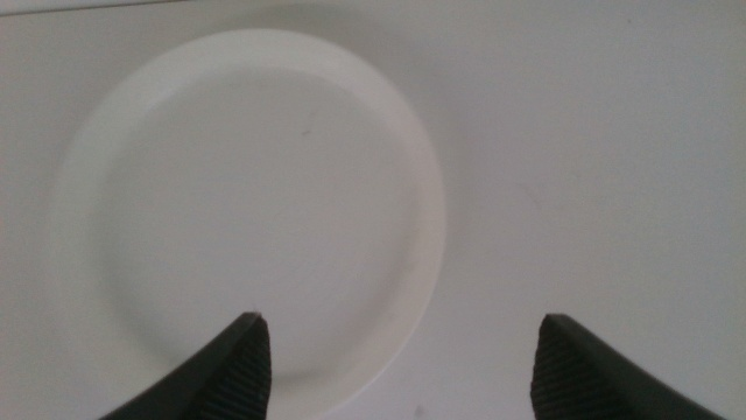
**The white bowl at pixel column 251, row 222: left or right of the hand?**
Hmm, left.

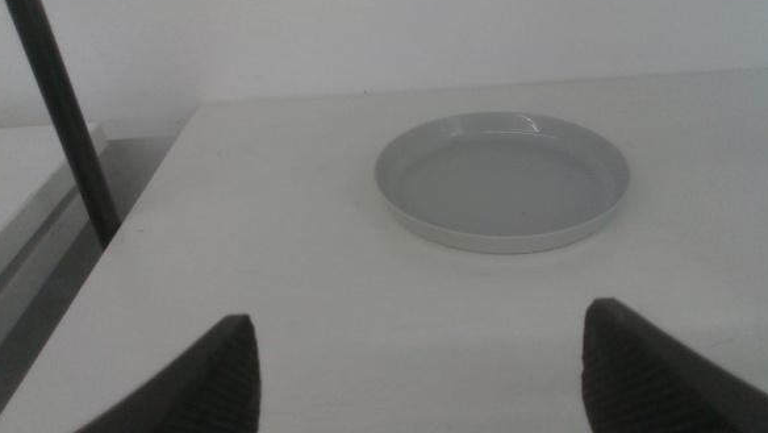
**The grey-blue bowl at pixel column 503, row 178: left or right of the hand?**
Hmm, right.

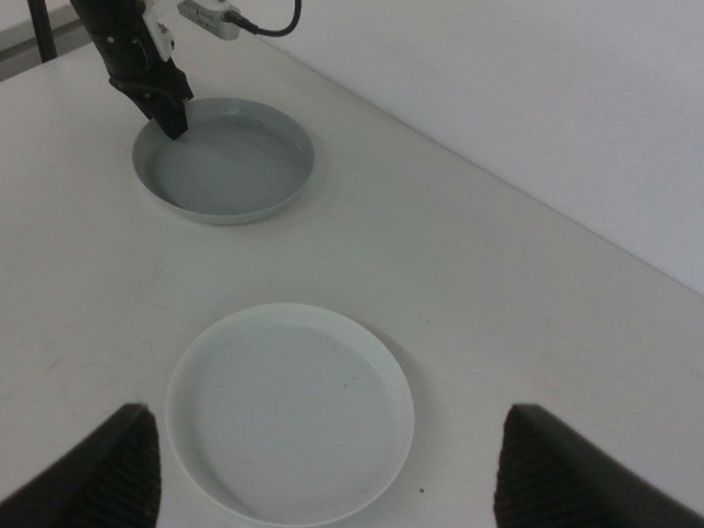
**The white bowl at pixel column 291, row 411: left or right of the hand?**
Hmm, left.

